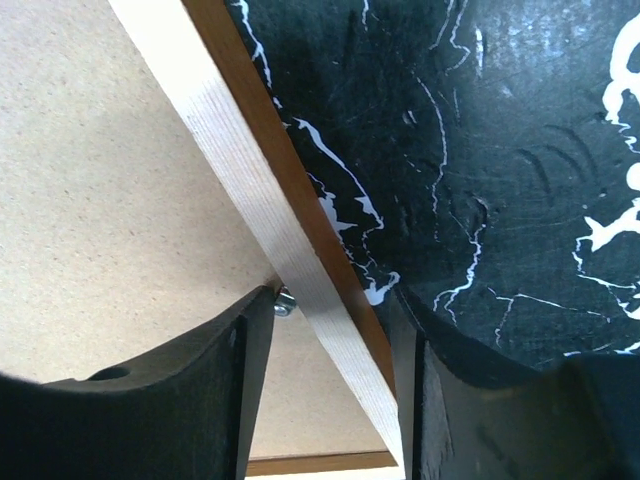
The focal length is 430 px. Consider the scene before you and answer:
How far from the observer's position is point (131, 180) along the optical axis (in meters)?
0.130

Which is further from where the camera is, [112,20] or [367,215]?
[367,215]

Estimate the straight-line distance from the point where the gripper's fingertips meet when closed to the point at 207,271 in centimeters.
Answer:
4.2

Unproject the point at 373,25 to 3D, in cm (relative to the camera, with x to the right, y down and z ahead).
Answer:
(1.3, -5.1, 10.3)

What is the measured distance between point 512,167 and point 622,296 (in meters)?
0.071

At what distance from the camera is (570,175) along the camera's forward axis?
11.9 cm

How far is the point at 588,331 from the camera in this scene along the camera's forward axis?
0.519ft

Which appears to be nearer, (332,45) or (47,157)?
(332,45)

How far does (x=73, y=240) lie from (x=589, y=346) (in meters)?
0.194

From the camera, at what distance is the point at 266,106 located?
0.378 ft

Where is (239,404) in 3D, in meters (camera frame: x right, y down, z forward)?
(-0.019, 0.040, 0.106)

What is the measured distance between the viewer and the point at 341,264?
0.467 ft

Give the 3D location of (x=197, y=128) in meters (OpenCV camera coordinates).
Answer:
(-0.029, -0.026, 0.105)

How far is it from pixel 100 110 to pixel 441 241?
0.106 metres

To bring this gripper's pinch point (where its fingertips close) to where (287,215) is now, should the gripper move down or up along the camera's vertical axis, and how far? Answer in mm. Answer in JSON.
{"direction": "up", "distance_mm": 26}

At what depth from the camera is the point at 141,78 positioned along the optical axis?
10.9cm

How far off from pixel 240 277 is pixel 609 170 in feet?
0.389

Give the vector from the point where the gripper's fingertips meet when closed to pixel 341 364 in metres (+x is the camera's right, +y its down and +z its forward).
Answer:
(0.005, 0.026, 0.008)

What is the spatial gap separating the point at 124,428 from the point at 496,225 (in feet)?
0.381

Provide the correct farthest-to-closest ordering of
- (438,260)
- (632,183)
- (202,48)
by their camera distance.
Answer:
(438,260), (632,183), (202,48)

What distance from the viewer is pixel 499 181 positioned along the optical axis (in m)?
0.124

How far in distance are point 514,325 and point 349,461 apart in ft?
0.385

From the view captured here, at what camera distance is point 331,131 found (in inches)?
4.79

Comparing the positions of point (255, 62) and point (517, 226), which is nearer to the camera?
point (255, 62)

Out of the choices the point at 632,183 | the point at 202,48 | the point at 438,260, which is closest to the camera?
the point at 202,48

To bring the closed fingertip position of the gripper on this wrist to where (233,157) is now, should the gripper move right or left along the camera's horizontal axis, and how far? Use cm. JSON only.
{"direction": "left", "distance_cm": 2.4}

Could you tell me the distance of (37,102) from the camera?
0.118 m
